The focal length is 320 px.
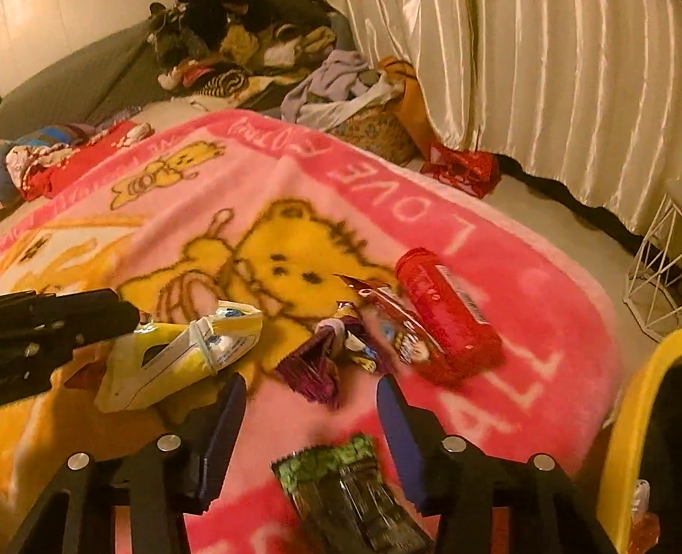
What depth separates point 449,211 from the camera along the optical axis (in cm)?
27.5

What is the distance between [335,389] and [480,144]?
1.41 meters

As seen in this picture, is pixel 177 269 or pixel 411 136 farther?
pixel 411 136

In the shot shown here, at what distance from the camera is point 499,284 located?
21.3 centimetres

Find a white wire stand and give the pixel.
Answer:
[679,279]

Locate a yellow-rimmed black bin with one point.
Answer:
[668, 429]

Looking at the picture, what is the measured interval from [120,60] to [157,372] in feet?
6.92

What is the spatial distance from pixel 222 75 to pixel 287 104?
38.3 cm

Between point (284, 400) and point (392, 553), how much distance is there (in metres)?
0.10

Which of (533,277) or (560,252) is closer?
(533,277)

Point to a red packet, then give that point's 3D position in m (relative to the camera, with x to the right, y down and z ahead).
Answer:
(450, 315), at (0.062, 0.021, 0.174)

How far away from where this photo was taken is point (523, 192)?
1222 mm

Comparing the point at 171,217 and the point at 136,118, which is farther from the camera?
the point at 136,118

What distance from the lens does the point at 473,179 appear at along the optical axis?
49.06 inches

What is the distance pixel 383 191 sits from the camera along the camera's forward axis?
0.30 m

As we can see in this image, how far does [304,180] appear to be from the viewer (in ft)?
1.03

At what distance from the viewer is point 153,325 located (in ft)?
0.56

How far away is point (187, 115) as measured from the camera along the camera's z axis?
93.4 cm

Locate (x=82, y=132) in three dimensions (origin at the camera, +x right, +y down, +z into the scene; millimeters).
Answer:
(-1144, -698, 984)

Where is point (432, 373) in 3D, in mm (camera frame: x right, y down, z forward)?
(50, 50, 160)
